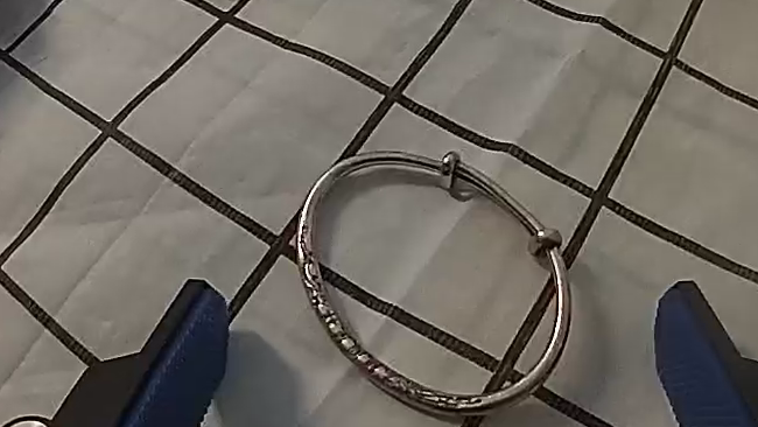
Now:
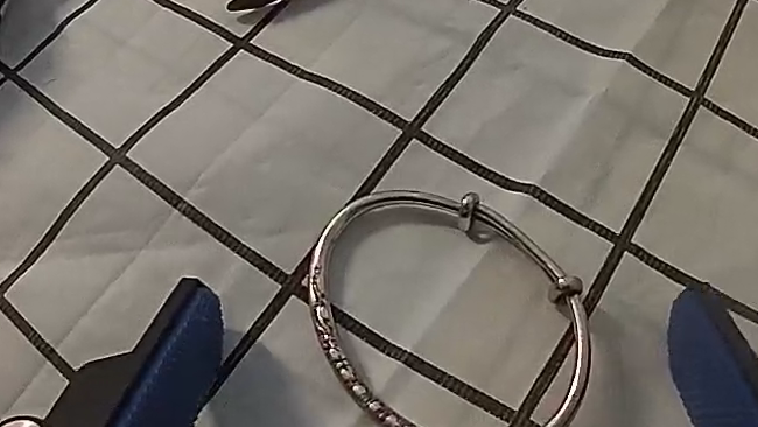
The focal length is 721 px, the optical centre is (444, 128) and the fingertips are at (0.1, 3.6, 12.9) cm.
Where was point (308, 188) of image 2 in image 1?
[295, 152]
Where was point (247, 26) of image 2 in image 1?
[232, 0]
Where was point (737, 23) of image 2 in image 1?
out of view
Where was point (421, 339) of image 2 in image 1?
[407, 292]
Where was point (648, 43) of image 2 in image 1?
[622, 7]
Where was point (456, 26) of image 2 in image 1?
out of view
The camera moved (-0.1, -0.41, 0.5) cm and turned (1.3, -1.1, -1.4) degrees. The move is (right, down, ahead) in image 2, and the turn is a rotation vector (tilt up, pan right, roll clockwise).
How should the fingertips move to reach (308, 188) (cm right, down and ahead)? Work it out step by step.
In image 1: (295, 152)
Lens distortion: small
Corrected for the turn = (295, 152) rotated by (-1.3, 1.1, 1.4) degrees = (309, 165)
Parallax in y = 165 − 188 = -23 px
Pixels from centre = 165 − 128 = 37 px
Depth = (focal length × move down − pixels from centre × move ahead) ÷ parallax = (721 × (-0.41) − 37 × 0.5) ÷ (-23) = (-295.61 − 18.5) ÷ (-23) = -314.11 ÷ (-23) = 13.7 cm
Right of the camera = (x − centre x) × depth ÷ focal length = (308 − 444) × 13.7 ÷ 721 = -2.6 cm
Down from the camera = (y − centre y) × depth ÷ focal length = (188 − 128) × 13.7 ÷ 721 = 1.1 cm
Offset = (right, down, depth) − fingertips = (-2.6, 1.1, 13.7) − (0.1, 3.6, 12.9) = (-2.7, -2.5, 0.8) cm
If I closed now, would that point be between the fingertips? no
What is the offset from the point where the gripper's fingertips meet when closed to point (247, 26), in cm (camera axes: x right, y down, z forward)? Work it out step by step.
In image 1: (232, 0)
Lens distortion: too large to triangulate
Depth by eye ≈ 16.1 cm
Right of the camera ≈ -4.5 cm
Down from the camera ≈ -2.4 cm
Offset = (right, down, depth) − fingertips = (-4.5, -2.4, 16.1) − (0.1, 3.6, 12.9) = (-4.6, -6.0, 3.2) cm
If I closed now, would that point be between the fingertips? no
